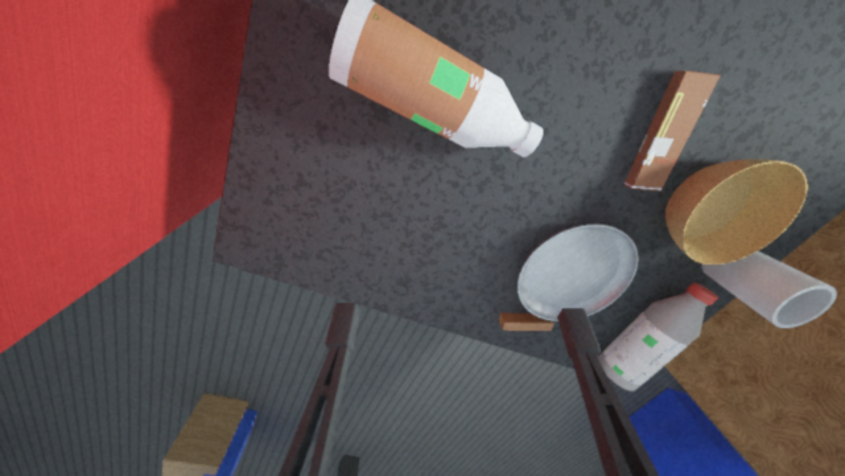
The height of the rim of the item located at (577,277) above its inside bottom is 1.5cm.
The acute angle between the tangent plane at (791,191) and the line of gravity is 9°.
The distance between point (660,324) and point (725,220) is 15.6cm.
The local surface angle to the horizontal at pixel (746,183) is 2°.
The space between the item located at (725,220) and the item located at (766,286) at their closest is 2.2cm.
